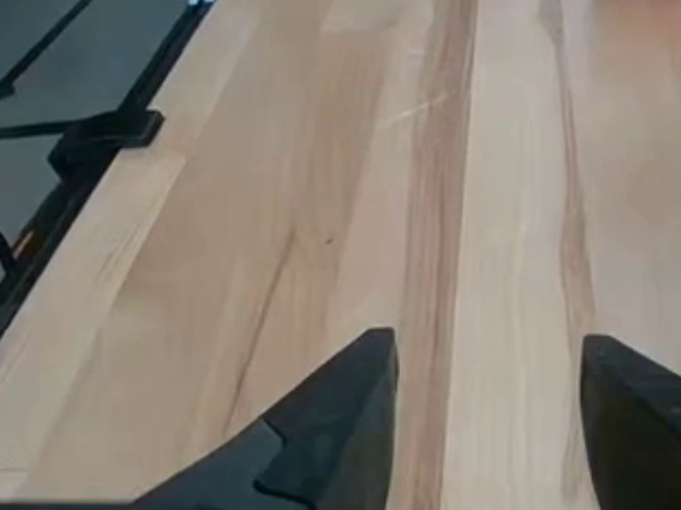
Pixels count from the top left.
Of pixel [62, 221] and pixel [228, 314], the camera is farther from pixel [62, 221].
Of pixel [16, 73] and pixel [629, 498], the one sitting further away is pixel [16, 73].
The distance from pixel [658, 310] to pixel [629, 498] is fifteen centimetres.
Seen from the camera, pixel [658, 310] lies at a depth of twenty-two centimetres.
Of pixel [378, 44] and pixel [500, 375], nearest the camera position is pixel [500, 375].
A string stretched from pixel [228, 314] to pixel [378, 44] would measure nineteen centimetres.
